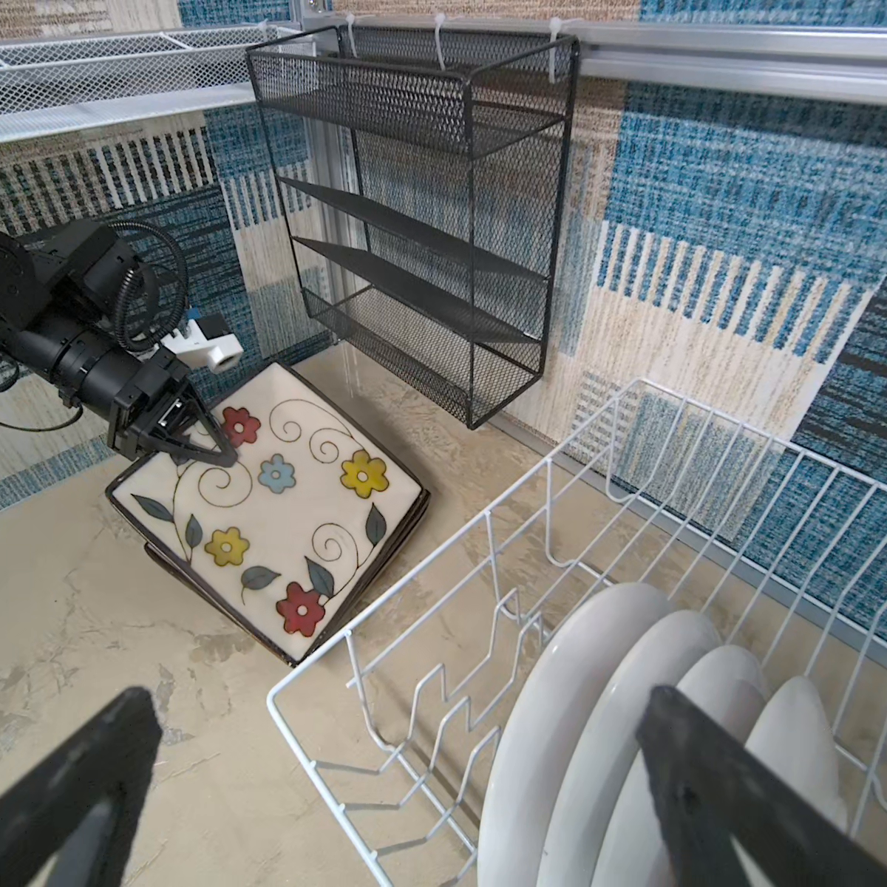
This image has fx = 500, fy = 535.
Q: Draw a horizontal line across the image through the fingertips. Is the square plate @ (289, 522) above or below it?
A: above
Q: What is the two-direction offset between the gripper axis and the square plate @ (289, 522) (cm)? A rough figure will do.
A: 11 centimetres to the left, then 19 centimetres down
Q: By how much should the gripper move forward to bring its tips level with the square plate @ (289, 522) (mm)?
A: 331 millimetres
